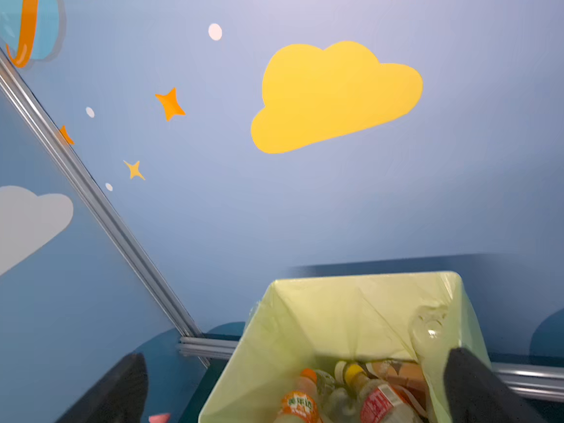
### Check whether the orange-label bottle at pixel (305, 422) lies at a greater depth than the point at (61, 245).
no

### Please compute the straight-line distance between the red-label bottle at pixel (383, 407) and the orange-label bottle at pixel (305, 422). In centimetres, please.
10.2

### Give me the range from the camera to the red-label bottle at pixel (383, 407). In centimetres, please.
43.9

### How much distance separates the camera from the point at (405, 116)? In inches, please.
15.6

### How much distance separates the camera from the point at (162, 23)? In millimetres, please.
448

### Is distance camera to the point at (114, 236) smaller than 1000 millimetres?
yes

